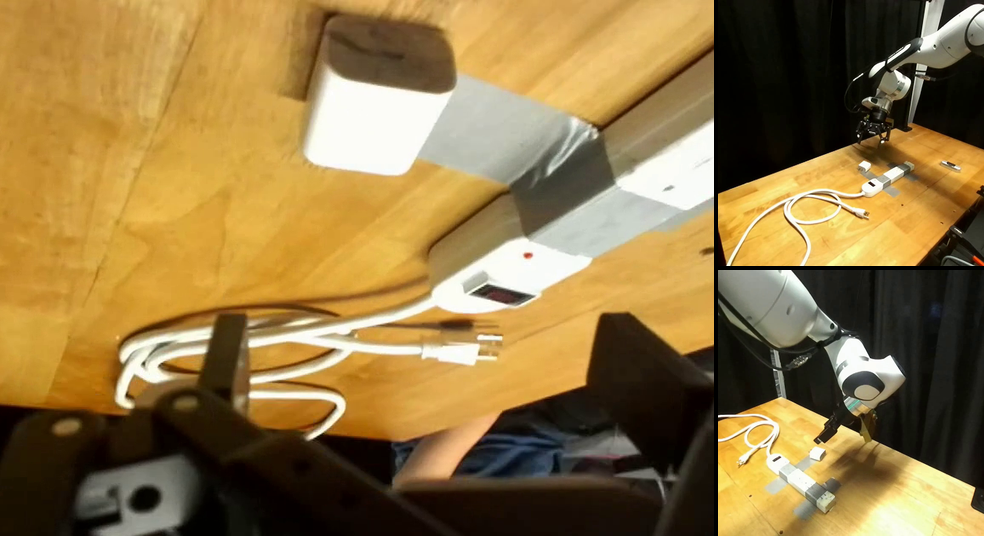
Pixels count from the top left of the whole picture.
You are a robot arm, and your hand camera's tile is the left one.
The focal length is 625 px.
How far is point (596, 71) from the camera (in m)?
0.215
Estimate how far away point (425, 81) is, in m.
0.188
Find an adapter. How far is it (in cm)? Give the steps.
Location: (377, 119)
Edges: (309, 86), (445, 105)
Apparent span = √((445 - 309)² + (105 - 86)²) = 137 px
Actual span ≈ 4.2 cm
Depth = focal length × actual span / apparent span = 625 × 4.2 / 137 = 19.2 cm
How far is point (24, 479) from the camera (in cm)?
9.3
